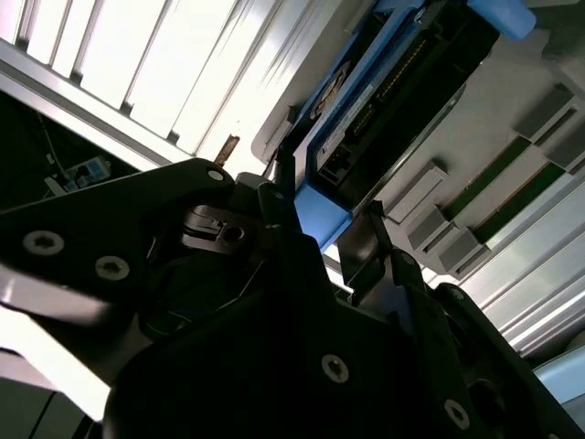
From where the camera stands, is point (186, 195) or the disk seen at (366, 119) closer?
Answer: Point (186, 195).
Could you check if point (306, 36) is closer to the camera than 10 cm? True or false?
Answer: False.
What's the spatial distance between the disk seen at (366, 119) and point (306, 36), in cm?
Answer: 15.5 cm.
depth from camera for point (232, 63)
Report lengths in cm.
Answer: 25.2 cm.
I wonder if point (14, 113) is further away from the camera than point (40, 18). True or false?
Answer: True.
